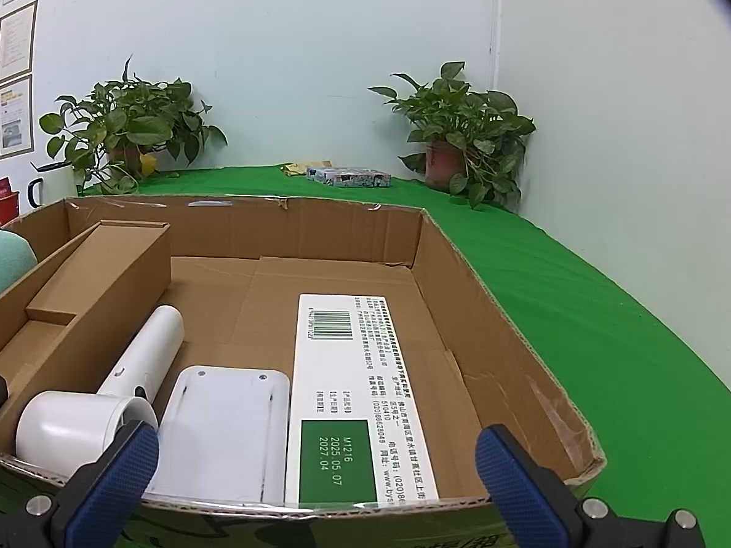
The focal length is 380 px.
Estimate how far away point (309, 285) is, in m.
0.34
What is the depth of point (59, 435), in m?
0.11
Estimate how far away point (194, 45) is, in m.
0.84
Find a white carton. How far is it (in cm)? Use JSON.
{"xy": [350, 381], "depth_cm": 17.7}
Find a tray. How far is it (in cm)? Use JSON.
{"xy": [67, 307], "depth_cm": 20.6}
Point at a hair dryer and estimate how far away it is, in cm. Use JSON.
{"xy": [110, 400], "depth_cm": 13.1}
